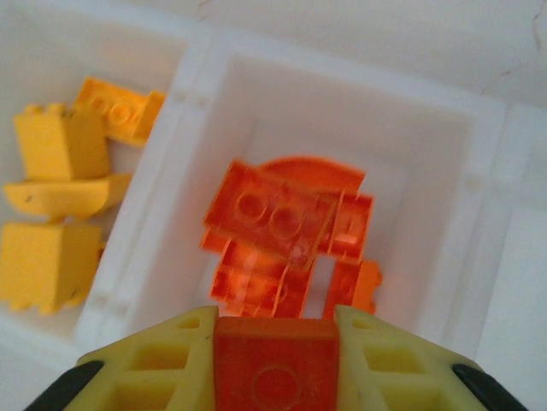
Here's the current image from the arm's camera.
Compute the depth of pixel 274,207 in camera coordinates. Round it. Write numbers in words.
fourteen centimetres
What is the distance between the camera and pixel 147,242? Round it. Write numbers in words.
thirteen centimetres
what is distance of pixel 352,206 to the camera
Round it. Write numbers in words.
sixteen centimetres
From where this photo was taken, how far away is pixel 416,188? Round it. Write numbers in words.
seventeen centimetres
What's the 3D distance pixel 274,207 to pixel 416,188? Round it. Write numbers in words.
eight centimetres
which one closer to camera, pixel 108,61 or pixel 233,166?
pixel 233,166
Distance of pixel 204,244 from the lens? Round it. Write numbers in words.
sixteen centimetres
